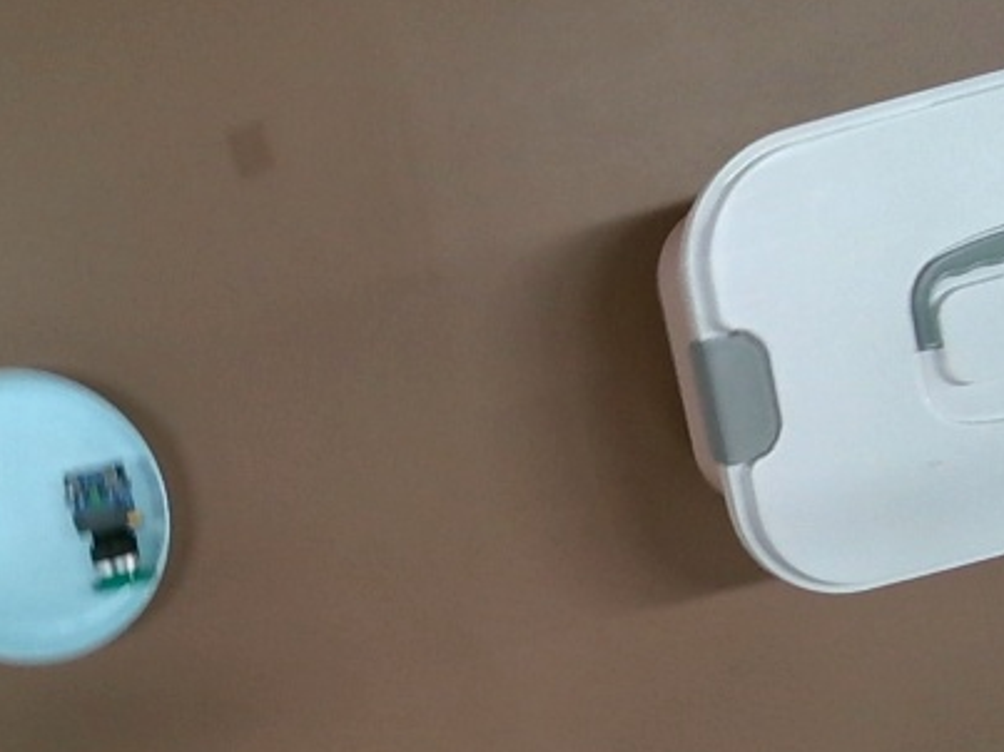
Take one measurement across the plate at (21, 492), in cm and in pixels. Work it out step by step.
True size ≈ 18.8 cm
Edges: (21, 369), (21, 663)
Size in pixels = 663 - 369 = 294 px
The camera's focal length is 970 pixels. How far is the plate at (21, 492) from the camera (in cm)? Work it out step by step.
Depth = focal length * true size / size in pixels = 970 * 18.8 / 294 = 62.0 cm
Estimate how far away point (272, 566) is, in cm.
63.3
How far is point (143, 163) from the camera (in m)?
0.589
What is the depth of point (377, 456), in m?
0.626
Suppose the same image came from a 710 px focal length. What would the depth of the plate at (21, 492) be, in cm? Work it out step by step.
Depth = focal length * true size / size in pixels = 710 * 18.8 / 294 = 45.4 cm
